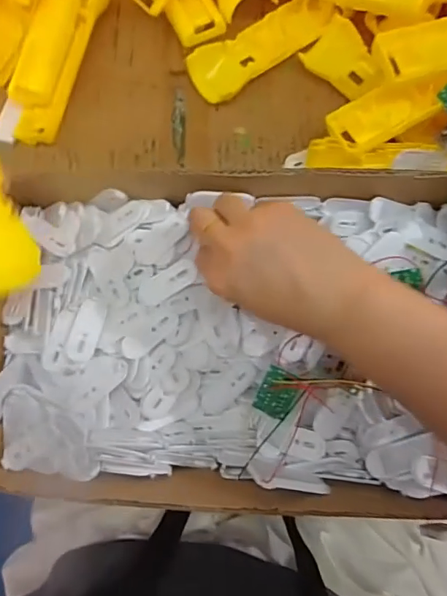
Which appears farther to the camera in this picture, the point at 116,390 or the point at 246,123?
the point at 246,123

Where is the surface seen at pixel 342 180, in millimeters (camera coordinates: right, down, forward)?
(84, -84, 334)

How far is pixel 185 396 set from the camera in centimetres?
35.7

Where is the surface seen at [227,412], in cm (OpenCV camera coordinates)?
(0.3, 8.7, 36.0)

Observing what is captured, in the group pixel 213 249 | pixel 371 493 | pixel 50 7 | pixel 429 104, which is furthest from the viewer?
pixel 50 7

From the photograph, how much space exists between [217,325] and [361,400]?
119mm

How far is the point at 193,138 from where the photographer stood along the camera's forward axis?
1.404ft

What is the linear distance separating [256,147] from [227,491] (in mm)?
291

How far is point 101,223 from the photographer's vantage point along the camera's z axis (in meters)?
0.364

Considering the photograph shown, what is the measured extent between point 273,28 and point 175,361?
0.313 metres

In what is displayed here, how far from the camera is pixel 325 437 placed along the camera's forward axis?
0.338m

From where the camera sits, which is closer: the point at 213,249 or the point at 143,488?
the point at 213,249

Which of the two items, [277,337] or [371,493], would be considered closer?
[371,493]

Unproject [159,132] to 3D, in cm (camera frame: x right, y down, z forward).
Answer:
(-5.8, -15.1, 43.0)

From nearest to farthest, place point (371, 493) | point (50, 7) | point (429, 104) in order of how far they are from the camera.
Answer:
1. point (371, 493)
2. point (429, 104)
3. point (50, 7)

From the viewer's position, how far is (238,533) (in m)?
0.454

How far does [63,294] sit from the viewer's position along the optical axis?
0.359m

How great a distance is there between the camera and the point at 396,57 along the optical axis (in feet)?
1.140

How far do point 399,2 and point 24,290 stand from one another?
0.377 m

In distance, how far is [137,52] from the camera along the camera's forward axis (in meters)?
0.450

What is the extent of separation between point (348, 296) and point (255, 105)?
0.820ft

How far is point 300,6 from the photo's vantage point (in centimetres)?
44.1

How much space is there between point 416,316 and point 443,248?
14.0 centimetres
